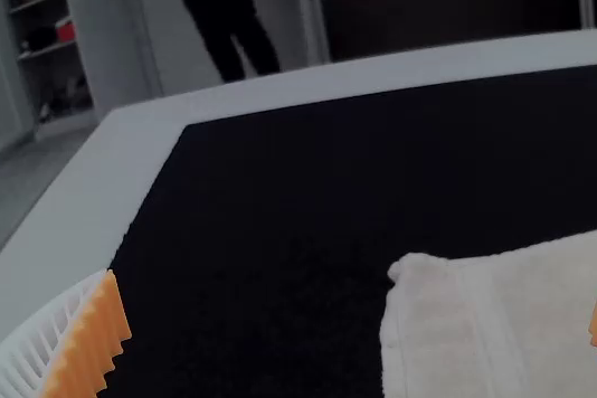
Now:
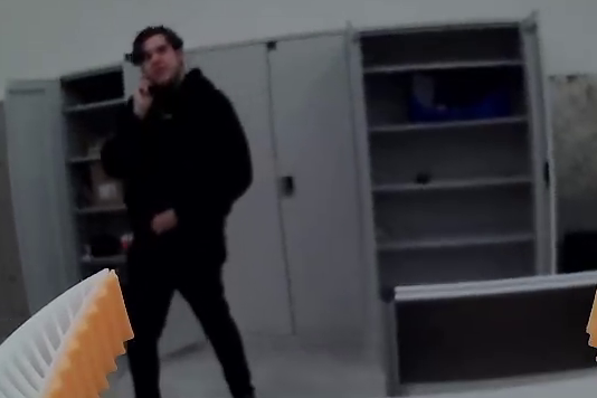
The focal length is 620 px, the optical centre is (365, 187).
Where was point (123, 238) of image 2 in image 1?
[57, 26]
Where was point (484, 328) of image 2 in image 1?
[414, 14]
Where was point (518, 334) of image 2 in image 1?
[449, 20]
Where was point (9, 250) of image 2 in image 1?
out of view
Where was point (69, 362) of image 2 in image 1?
on the gripper
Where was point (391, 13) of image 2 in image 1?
out of view
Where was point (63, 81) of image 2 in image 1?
out of view
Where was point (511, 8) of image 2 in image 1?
out of view
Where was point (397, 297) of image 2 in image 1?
out of view
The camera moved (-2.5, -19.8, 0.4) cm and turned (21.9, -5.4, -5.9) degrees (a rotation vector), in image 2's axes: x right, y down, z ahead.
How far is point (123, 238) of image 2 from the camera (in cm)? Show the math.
Same point in image 1: (57, 26)
Lens distortion: too large to triangulate
Estimated depth: about 376.5 cm
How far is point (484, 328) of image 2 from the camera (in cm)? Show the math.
Same point in image 1: (414, 14)
Lens distortion: too large to triangulate
Estimated depth: about 161.6 cm
